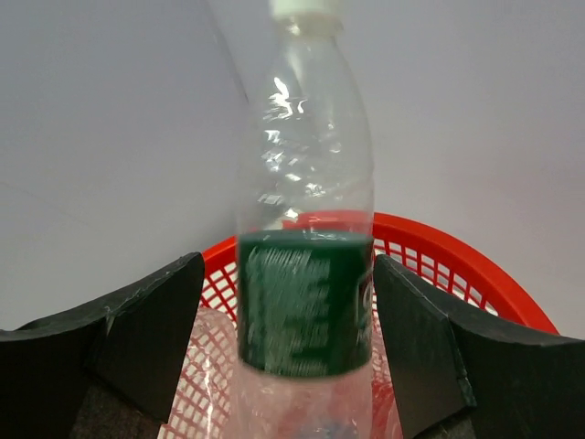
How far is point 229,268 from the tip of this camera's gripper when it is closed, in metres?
0.126

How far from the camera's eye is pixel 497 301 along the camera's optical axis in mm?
174

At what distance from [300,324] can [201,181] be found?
45.8cm

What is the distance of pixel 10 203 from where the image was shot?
41.3cm

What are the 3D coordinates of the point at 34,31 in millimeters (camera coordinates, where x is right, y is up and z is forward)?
(-282, 196, 376)

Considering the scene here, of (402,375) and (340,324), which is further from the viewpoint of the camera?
(340,324)

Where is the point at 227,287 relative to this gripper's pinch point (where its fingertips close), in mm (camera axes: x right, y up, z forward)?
(-49, -34, 121)

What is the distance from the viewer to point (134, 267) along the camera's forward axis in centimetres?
53.5

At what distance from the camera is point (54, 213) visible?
17.50 inches

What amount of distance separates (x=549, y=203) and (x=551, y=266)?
0.069m

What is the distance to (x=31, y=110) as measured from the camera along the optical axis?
0.396 metres

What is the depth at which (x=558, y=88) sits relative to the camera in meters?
0.225

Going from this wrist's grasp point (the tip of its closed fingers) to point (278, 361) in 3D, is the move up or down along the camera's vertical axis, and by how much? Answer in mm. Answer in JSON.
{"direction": "down", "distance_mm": 37}

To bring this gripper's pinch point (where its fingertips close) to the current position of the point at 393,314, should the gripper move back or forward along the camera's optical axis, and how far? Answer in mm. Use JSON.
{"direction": "back", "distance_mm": 32}

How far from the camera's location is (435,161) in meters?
0.339

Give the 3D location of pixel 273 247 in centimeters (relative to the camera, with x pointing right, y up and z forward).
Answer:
(-1.0, -1.2, 13.9)

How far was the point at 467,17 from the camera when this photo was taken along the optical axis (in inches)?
9.49

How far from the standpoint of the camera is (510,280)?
6.89 inches

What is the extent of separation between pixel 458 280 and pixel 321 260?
0.110 metres

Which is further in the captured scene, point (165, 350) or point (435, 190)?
point (435, 190)

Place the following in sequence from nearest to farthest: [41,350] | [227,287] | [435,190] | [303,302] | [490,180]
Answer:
[41,350] → [303,302] → [227,287] → [490,180] → [435,190]

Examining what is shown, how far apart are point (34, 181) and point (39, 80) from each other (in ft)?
0.381

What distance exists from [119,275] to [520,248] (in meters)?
0.511

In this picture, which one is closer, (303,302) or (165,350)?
(165,350)

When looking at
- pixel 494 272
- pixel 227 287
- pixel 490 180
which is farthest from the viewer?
pixel 490 180

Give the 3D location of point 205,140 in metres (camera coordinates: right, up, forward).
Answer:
(-0.143, 0.115, 0.538)

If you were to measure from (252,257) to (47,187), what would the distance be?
411 mm
